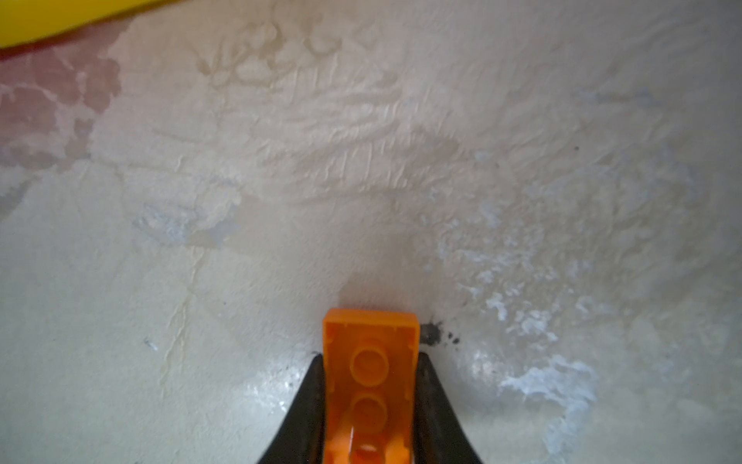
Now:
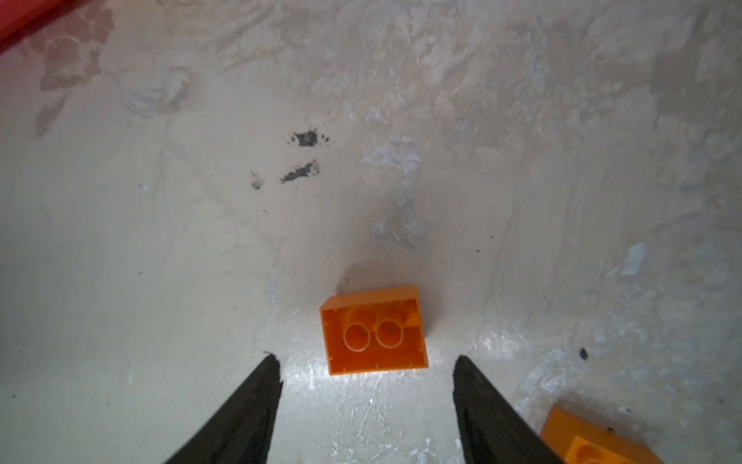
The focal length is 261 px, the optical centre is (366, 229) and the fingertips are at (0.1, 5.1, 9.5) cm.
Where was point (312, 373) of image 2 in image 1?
out of view
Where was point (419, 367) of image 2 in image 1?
out of view
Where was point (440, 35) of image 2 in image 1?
[660, 230]
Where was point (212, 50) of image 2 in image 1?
[286, 166]
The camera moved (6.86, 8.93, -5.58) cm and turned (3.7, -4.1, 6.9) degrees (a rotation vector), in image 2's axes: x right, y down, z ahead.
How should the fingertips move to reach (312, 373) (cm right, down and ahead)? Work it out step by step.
Match in image 1: out of view, so can't triangulate
Depth by eye ~ 15.6 cm
Right of the camera ~ -3.2 cm
Down from the camera ~ 8.0 cm
Offset = (right, down, depth) - fingertips = (-3.2, 8.0, 15.6) - (0.1, 5.1, 9.5) = (-3.3, 2.9, 6.1) cm
Between the fingers? no
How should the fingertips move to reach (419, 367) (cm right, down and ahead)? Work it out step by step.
Match in image 1: out of view, so can't triangulate
Depth by eye ~ 12.3 cm
Right of the camera ~ 2.5 cm
Down from the camera ~ 6.0 cm
Offset = (right, down, depth) - fingertips = (2.5, 6.0, 12.3) - (0.1, 5.1, 9.5) = (2.4, 0.9, 2.8) cm
Between the fingers? no
